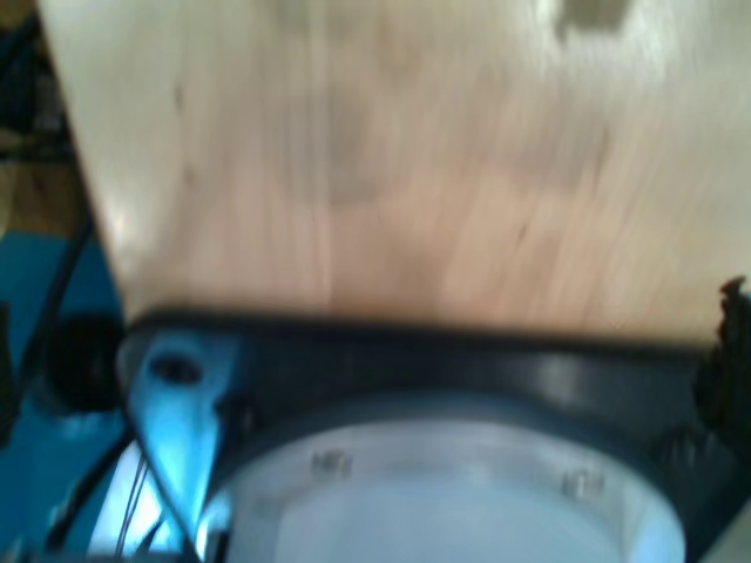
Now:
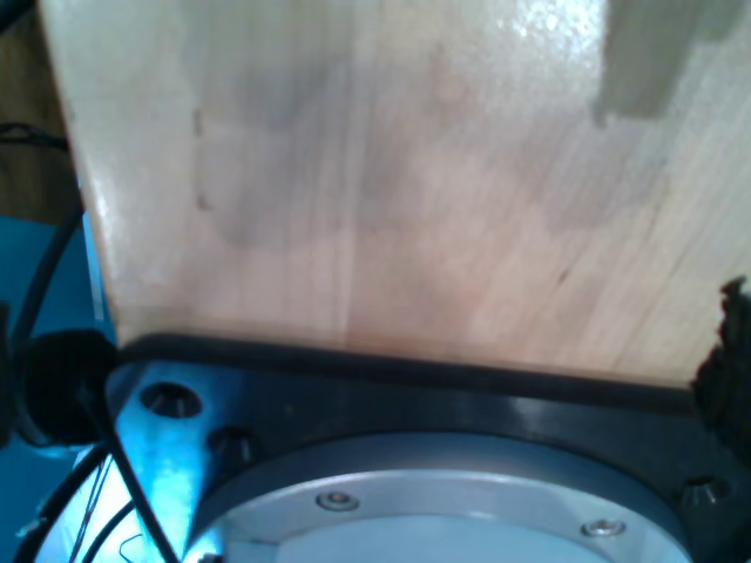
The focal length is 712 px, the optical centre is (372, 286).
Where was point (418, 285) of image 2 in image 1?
[391, 246]
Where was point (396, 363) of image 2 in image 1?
[378, 325]
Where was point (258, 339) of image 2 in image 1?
[251, 307]
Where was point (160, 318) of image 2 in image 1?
[160, 290]
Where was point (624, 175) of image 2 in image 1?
[565, 128]
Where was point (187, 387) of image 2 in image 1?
[190, 355]
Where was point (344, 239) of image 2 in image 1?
[319, 204]
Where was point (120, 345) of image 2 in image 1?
[127, 320]
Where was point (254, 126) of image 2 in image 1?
[228, 99]
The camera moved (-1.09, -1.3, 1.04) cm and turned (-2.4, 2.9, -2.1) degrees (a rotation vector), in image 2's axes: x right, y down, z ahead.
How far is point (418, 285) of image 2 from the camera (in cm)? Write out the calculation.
Same point in image 1: (391, 246)
Lens distortion: small
With the camera's turn undone = (391, 246) rotated by (2.4, -2.9, 2.1) degrees = (357, 216)
Parallax in y = 216 − 285 = -69 px
Pixels from centre = 216 − 286 = -70 px
Depth = (focal length × move down − pixels from centre × move ahead) ÷ parallax = (712 × (-1.3) − (-70) × 1.04) ÷ (-69) = (-925.6 − (-72.8)) ÷ (-69) = -852.8 ÷ (-69) = 12.4 cm
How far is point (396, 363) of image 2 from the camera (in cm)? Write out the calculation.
Same point in image 1: (378, 325)
Lens distortion: small
With the camera's turn undone = (378, 325) rotated by (2.4, -2.9, 2.1) degrees = (341, 295)
Parallax in y = 295 − 363 = -68 px
Pixels from centre = 295 − 286 = 9 px
Depth = (focal length × move down − pixels from centre × move ahead) ÷ parallax = (712 × (-1.3) − 9 × 1.04) ÷ (-68) = (-925.6 − 9.36) ÷ (-68) = -934.96 ÷ (-68) = 13.7 cm
